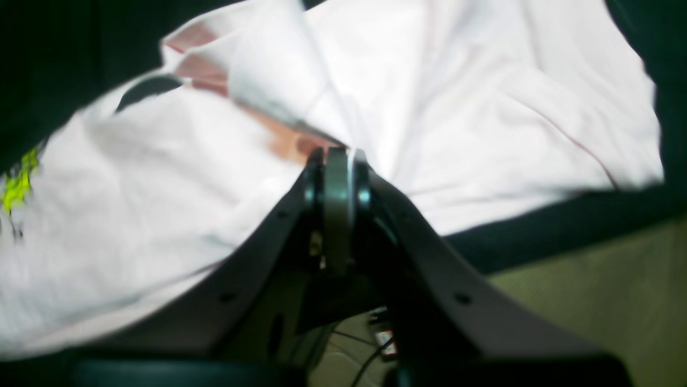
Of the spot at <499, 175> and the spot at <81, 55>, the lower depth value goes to the spot at <499, 175>.
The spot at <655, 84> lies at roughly 172 millimeters from the camera.
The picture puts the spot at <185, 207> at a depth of 210 millimeters.
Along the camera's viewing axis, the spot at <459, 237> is 200 millimeters out.
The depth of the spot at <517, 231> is 194 millimeters.
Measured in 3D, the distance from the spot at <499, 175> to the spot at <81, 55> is 333 millimeters.
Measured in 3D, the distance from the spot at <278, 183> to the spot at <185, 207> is 72 millimeters.
